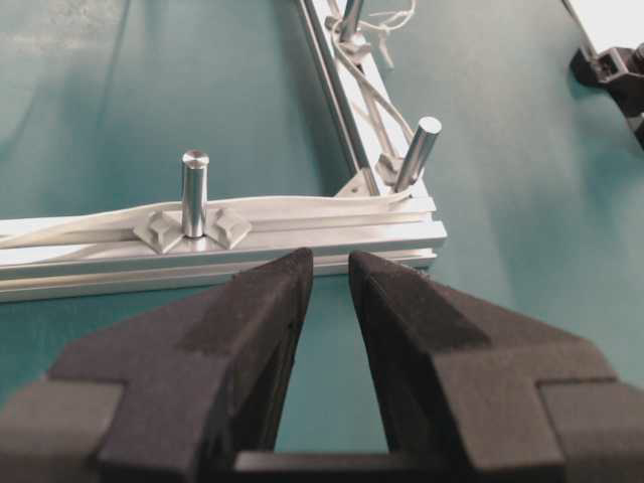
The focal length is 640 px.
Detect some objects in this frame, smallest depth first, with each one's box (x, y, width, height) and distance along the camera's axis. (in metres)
- silver metal pin: [182, 150, 27, 87], 0.291 m
- aluminum profile frame: [0, 0, 447, 302], 0.315 m
- white cable: [0, 189, 411, 61], 0.317 m
- silver metal pin: [394, 117, 48, 75], 0.337 m
- white cable: [332, 19, 82, 123], 0.431 m
- silver metal pin: [339, 0, 25, 42], 0.457 m
- black plastic part: [571, 46, 73, 72], 0.529 m
- white cable: [359, 0, 58, 68], 0.551 m

